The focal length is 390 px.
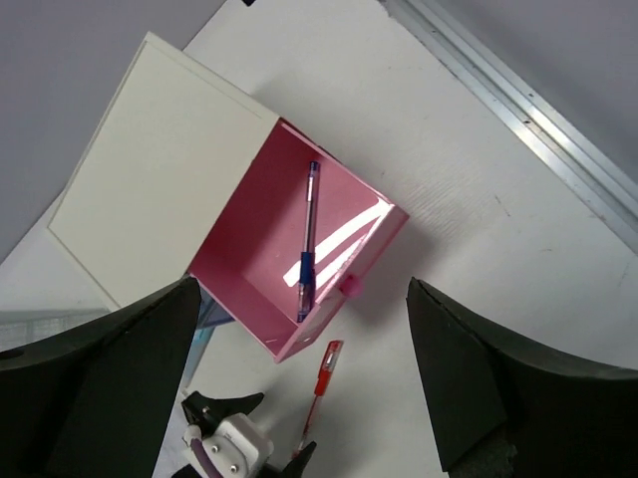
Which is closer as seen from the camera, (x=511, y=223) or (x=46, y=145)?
(x=511, y=223)

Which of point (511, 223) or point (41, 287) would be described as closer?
point (511, 223)

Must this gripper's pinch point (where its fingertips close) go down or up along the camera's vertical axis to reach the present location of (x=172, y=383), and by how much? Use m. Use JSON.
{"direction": "down", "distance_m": 0.028}

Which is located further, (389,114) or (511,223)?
(389,114)

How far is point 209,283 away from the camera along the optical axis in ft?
1.094

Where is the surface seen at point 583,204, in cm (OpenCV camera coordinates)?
(24.5, -3.8, 35.9)

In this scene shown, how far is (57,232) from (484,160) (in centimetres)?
43.6

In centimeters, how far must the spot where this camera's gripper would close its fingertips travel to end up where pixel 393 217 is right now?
16.1

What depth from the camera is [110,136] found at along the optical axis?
1.200 feet

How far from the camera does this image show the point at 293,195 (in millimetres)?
371

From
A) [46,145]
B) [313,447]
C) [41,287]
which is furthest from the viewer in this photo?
[41,287]

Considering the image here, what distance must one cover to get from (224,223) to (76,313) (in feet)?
1.195

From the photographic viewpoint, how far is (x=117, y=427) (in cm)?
9.0

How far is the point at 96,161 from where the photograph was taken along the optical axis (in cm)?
37.1

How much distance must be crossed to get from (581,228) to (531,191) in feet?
0.180

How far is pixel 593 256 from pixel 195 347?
17.79 inches

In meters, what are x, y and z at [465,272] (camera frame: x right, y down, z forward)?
(0.147, 0.028, 0.393)

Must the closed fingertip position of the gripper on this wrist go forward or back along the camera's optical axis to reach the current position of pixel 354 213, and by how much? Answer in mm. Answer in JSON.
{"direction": "forward", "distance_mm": 202}

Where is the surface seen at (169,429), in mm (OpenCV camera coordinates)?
(-198, 245, 513)

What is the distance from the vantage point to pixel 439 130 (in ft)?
1.349

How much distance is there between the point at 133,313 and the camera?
0.343 feet

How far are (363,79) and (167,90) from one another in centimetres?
21.8

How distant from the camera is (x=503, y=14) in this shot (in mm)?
372

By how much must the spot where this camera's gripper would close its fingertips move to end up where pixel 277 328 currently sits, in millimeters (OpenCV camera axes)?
(-30, 55, 189)

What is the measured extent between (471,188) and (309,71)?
0.239 meters

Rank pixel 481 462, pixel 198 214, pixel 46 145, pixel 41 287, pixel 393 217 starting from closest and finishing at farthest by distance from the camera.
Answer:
pixel 481 462 → pixel 393 217 → pixel 198 214 → pixel 46 145 → pixel 41 287

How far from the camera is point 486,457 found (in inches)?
3.19
